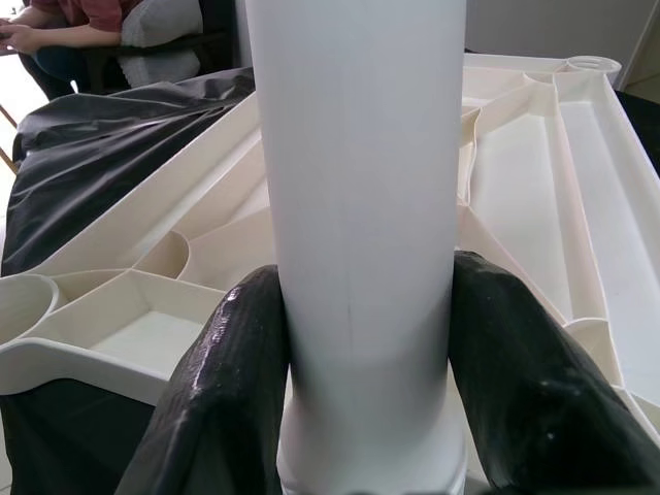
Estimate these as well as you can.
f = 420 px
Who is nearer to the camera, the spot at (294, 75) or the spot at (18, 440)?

the spot at (294, 75)

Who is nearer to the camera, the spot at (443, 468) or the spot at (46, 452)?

the spot at (443, 468)

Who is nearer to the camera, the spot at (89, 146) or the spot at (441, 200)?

the spot at (441, 200)

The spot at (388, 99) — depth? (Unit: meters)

0.063 meters

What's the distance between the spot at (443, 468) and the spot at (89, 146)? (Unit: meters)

0.387 meters

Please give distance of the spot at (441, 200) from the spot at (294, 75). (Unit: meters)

0.031 meters

